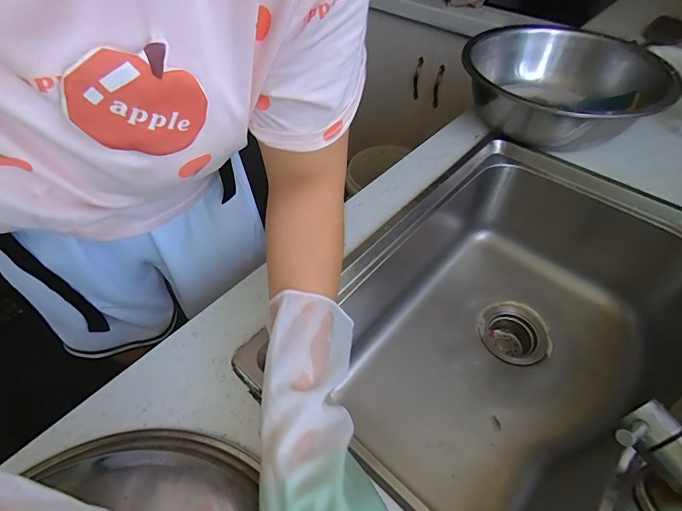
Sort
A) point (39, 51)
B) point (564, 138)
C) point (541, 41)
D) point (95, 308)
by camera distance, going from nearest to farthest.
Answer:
point (39, 51), point (95, 308), point (564, 138), point (541, 41)

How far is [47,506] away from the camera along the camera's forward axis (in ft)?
0.684

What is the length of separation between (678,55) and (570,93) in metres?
0.312

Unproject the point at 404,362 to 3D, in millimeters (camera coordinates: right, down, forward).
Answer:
(99, 168, 568)

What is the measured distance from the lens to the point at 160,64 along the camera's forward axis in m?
0.177

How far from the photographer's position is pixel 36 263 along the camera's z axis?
0.435 metres

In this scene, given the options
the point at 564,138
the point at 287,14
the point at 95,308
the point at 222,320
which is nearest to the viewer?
the point at 287,14

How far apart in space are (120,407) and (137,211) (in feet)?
0.676

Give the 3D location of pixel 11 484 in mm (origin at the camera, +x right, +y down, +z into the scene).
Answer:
(-186, 130, 206)

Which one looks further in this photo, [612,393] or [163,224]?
[612,393]

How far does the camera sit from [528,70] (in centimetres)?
68.6

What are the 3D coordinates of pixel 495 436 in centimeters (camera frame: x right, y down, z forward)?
(21.1, 24.7, 49.4)

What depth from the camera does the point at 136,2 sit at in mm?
164

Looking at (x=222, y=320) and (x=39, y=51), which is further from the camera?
(x=222, y=320)

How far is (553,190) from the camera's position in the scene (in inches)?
23.71

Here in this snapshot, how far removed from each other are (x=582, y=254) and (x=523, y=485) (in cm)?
38.4

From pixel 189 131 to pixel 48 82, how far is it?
0.210 ft

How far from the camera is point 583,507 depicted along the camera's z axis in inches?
16.50

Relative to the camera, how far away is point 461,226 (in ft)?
2.280

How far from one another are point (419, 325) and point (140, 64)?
0.527 metres

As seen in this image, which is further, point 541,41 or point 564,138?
point 541,41

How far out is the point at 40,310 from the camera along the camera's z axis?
0.551m

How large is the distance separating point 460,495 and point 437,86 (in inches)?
43.67
